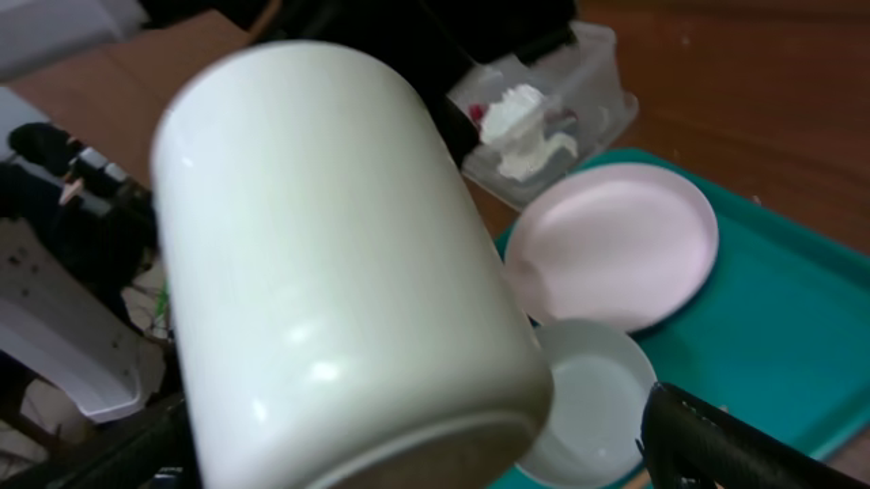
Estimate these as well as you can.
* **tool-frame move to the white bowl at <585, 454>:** right by 111 millimeters / down by 202 millimeters / forward by 156 millimeters
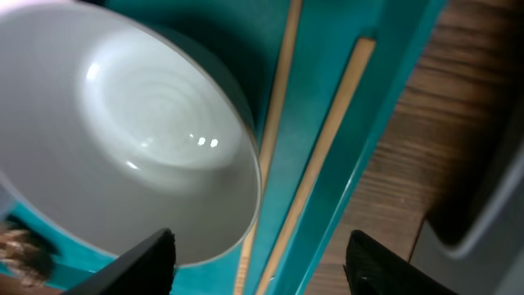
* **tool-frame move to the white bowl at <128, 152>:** left by 79 millimeters / up by 3 millimeters / forward by 70 millimeters
